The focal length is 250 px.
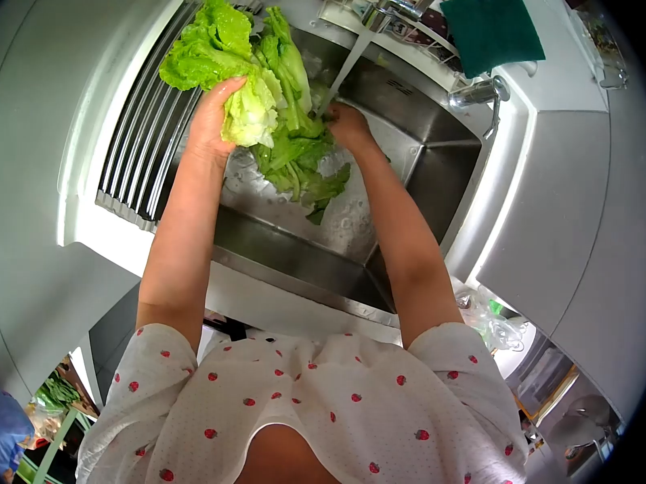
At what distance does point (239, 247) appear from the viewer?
55.5 cm

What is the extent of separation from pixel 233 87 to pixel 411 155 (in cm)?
44.8

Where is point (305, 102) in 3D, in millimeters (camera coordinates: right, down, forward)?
(-17, -167, 264)

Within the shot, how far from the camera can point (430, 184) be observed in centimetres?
56.4

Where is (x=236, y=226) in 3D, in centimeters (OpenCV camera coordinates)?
(-19.7, -3.6, 54.1)

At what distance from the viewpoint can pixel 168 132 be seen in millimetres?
268

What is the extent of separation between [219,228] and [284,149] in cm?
23.5

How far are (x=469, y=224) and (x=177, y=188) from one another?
44.4 cm

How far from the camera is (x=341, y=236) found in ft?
1.870

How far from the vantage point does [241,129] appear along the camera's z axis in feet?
0.809

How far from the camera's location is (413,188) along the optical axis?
58.3 centimetres

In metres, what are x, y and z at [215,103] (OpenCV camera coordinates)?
(-0.106, -0.142, 0.206)

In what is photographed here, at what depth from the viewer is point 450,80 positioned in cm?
28.9

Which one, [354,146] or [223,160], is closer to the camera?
[223,160]

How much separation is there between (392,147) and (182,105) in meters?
0.437

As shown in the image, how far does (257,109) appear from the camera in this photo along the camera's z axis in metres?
0.207

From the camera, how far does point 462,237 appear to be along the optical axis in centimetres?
38.8

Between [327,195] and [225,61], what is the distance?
0.390m

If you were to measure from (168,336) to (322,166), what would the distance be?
0.444m
